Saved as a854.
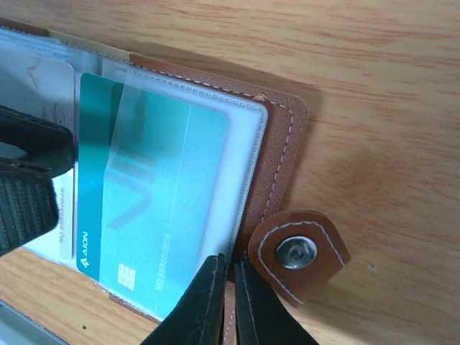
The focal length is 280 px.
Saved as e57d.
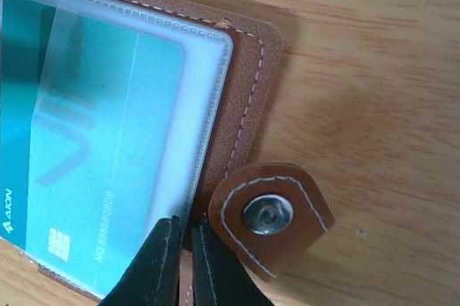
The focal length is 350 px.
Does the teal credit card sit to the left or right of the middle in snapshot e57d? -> left
